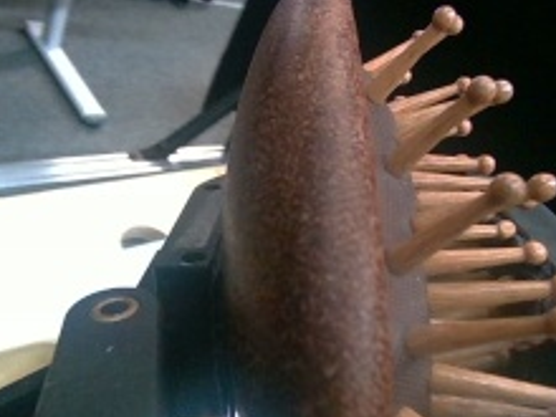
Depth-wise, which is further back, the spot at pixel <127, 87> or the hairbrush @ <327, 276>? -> spot at pixel <127, 87>
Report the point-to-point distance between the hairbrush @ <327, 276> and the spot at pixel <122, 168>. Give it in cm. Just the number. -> 149
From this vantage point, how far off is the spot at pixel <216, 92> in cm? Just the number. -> 160
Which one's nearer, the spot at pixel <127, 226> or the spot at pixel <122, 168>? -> spot at pixel <127, 226>
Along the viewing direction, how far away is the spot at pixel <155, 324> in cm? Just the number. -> 7
